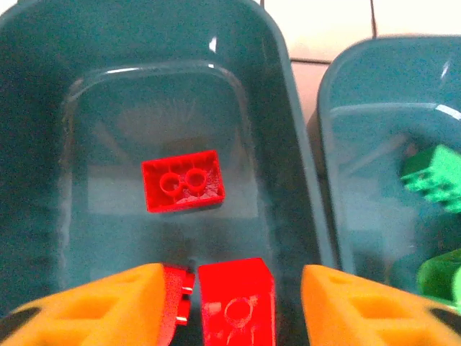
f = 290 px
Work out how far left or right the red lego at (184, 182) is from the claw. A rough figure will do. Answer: 0.03 meters to the left
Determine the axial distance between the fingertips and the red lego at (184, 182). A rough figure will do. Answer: 0.09 meters
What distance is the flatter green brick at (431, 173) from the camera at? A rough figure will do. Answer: 0.19 meters
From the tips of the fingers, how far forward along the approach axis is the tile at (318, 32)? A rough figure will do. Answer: 0.20 meters
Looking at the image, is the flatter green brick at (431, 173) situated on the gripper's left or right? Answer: right
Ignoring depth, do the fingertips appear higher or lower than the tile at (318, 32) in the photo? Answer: lower
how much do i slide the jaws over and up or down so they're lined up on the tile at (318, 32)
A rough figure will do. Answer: 0.07 meters to the right, 0.07 meters up
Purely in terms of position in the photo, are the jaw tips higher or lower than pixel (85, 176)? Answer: lower
